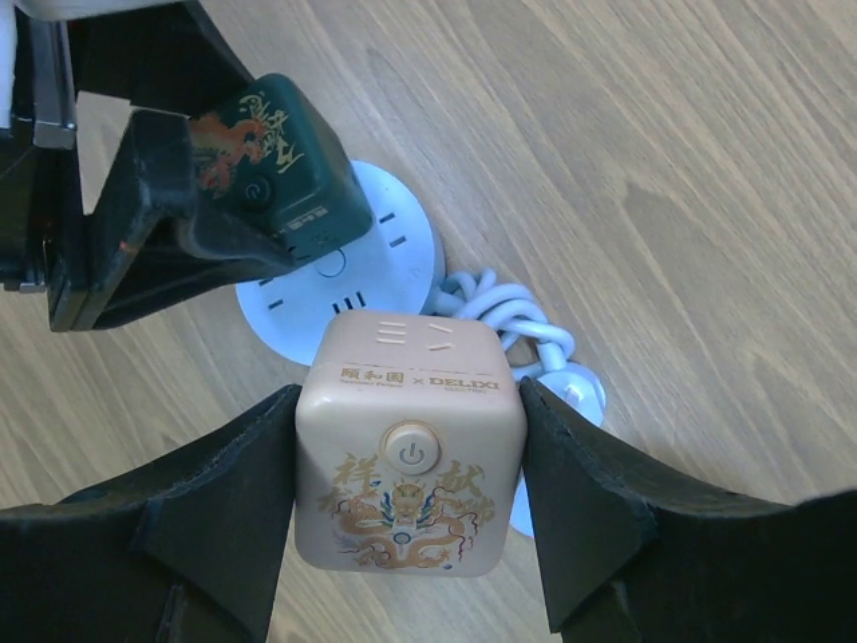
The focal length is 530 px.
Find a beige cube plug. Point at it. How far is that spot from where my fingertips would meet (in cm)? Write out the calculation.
Where the fingertips would meet: pixel (412, 394), depth: about 14.9 cm
Beige cube plug: pixel (411, 422), depth: about 12.3 cm
Ahead = object depth - fingertip depth = 12.3 - 14.9 = -2.6 cm
Right of the fingertips: about 0.1 cm
Down from the fingertips: about 0.3 cm
Total distance = sqrt(ahead^2 + right^2 + down^2) = sqrt((-2.6)^2 + 0.1^2 + 0.3^2) = 2.6 cm
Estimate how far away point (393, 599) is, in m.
0.272
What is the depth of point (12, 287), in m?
0.157
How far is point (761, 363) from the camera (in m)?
0.259
